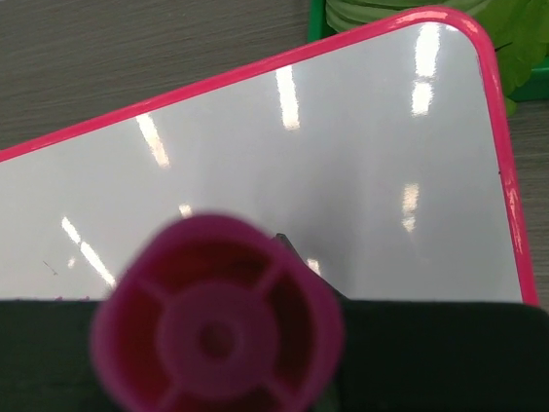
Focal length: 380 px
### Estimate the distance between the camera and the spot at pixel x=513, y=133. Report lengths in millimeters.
approximately 300 millimetres

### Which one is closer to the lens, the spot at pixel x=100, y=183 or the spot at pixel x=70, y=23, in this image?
the spot at pixel x=100, y=183

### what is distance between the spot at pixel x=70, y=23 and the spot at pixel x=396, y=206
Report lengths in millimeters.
approximately 529 millimetres

